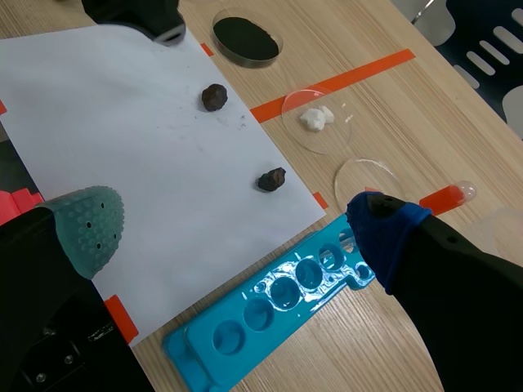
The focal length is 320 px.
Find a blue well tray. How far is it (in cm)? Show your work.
Position in the image: (278, 302)
Edge pixels: (250, 278), (289, 334)
Size in pixels = √((289 - 250)² + (334 - 278)²) = 68 px
Real size ≈ 5.1 cm
Distance = focal length · real size / size in pixels = 320 · 5.1 / 68 = 24.0 cm
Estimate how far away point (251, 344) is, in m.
0.234
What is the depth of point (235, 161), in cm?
32.2
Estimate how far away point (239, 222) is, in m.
0.295
